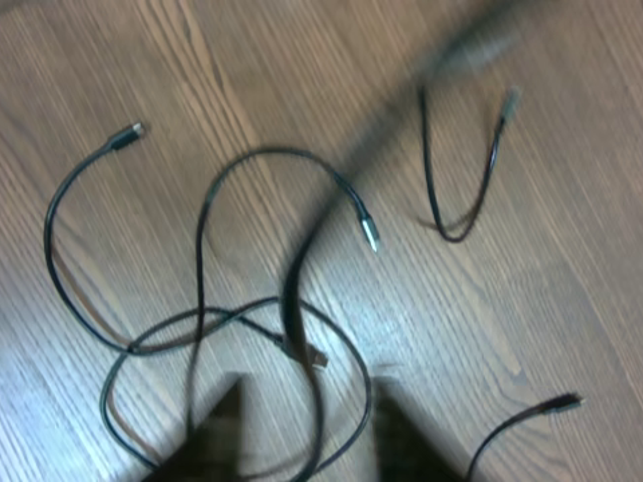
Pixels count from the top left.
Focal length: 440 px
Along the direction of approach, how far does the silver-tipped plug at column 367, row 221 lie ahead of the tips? The approach-axis offset between the TCP and the silver-tipped plug at column 367, row 221 is 27.6 centimetres.
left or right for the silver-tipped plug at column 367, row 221 With the gripper as reference, the silver-tipped plug at column 367, row 221 sits to the right.
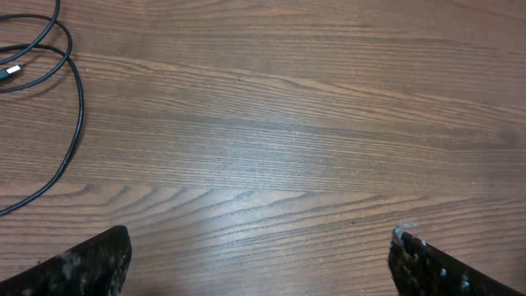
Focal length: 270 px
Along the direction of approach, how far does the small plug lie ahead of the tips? The approach-axis offset between the TCP and the small plug is 22.7 centimetres.
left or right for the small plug With the gripper as reference, the small plug sits to the left.
